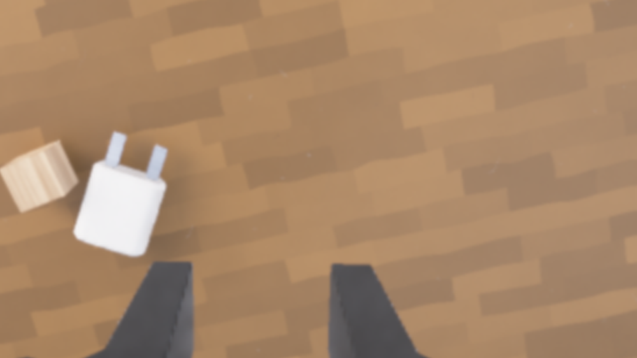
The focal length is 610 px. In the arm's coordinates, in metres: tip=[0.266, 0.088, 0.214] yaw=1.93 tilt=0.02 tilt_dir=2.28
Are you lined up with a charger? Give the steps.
Charger: at (121, 202)
Going straight down, the gripper lands at: (255, 133)
Error right in the image ≈ -0.068 m
Error up in the image ≈ -0.033 m
Image right, in the arm's axes = (cos(yaw), sin(yaw)) = (cos(1.93), sin(1.93)) = (-0.352, 0.936)
Image up, in the arm's axes = (-sin(yaw), cos(yaw)) = (-0.936, -0.352)
Move = error right * image right + error up * image up = -0.068 * (-0.352, 0.936) + (-0.033) * (-0.936, -0.352) = (0.055, -0.052) m
Goal = tip + move = (0.266, 0.088) + (0.055, -0.052) = (0.321, 0.036) m
Distance to move = sqrt(0.055^2 + (-0.052)^2) = 0.076 m
Lined up (within 0.02 m)? 0.076 >= 0.02, so no
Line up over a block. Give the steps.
Block: at (39, 176)
Going straight down, the gripper lands at: (255, 133)
Error right in the image ≈ -0.107 m
Error up in the image ≈ -0.017 m
Image right, in the arm's axes = (cos(yaw), sin(yaw)) = (cos(1.93), sin(1.93)) = (-0.352, 0.936)
Image up, in the arm's axes = (-sin(yaw), cos(yaw)) = (-0.936, -0.352)
Move = error right * image right + error up * image up = -0.107 * (-0.352, 0.936) + (-0.017) * (-0.936, -0.352) = (0.054, -0.094) m
Goal = tip + move = (0.266, 0.088) + (0.054, -0.094) = (0.320, -0.006) m
Distance to move = sqrt(0.054^2 + (-0.094)^2) = 0.108 m
Already lined up (within 0.02 m)? 0.108 >= 0.02, so no
